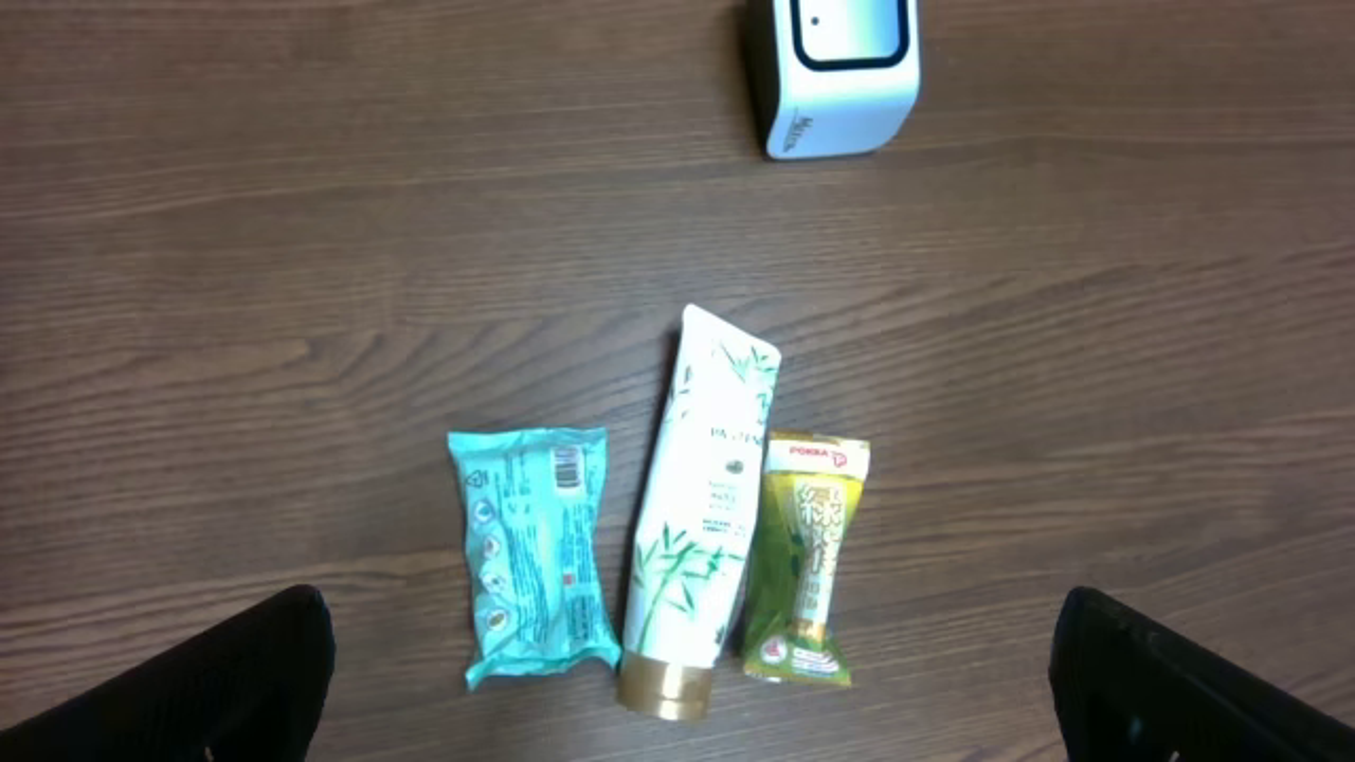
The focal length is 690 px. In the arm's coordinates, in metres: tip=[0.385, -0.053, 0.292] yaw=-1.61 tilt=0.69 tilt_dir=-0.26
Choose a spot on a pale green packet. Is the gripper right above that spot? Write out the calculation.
Pale green packet: at (534, 468)
Spot straight below the gripper: (584, 554)
Gap right in the picture: about -0.028 m
Gap up in the picture: about 0.045 m
Picture right, in the arm's axes = (cos(yaw), sin(yaw)) = (cos(-1.61), sin(-1.61)) = (-0.039, -0.999)
Picture up, in the arm's axes = (-sin(yaw), cos(yaw)) = (0.999, -0.039)
Move = gap right * picture right + gap up * picture up = -0.028 * (-0.039, -0.999) + 0.045 * (0.999, -0.039) = (0.046, 0.026) m
Goal = tip + move = (0.385, -0.053) + (0.046, 0.026) = (0.431, -0.027) m
Distance to move = sqrt(0.046^2 + 0.026^2) = 0.053 m
Lined up (within 0.02 m)? 0.053 >= 0.02, so no
